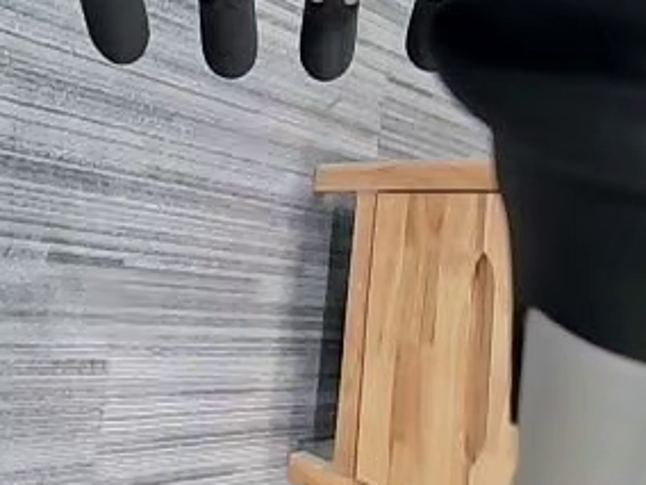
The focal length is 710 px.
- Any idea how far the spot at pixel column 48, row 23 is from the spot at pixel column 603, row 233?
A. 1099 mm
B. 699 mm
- B.
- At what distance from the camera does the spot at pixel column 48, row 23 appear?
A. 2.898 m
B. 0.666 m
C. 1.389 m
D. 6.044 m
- B.
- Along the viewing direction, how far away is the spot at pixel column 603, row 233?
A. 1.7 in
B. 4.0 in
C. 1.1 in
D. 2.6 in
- D.
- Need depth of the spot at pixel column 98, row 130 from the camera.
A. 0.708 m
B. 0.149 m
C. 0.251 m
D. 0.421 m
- A.
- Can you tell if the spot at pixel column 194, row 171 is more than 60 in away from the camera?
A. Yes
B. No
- B.
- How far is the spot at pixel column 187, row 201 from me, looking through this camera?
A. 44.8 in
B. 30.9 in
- B.
